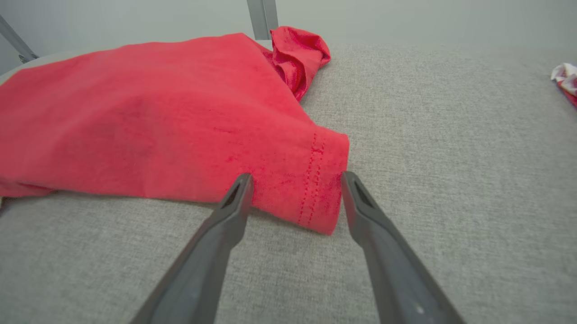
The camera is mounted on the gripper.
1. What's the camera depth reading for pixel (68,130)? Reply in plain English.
The z-distance from the camera to pixel (68,130) is 13.1cm.
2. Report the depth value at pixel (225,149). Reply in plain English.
From the lens, pixel (225,149) is about 12.4cm away.
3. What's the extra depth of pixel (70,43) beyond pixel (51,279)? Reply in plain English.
The distance from the camera to pixel (70,43) exceeds that to pixel (51,279) by 64.3cm.
